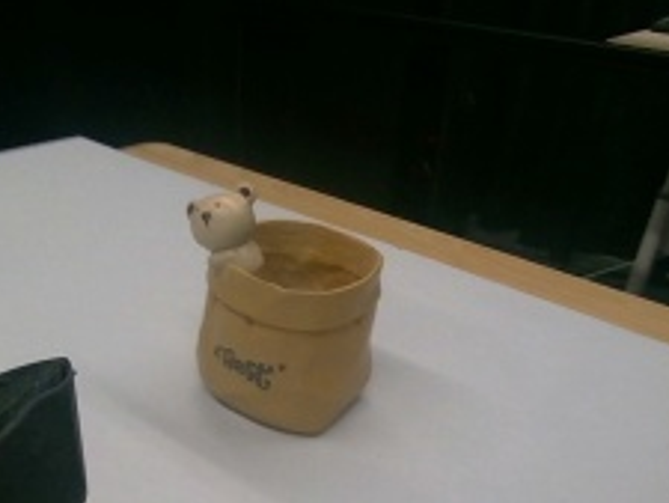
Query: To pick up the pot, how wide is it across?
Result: 0.075 meters
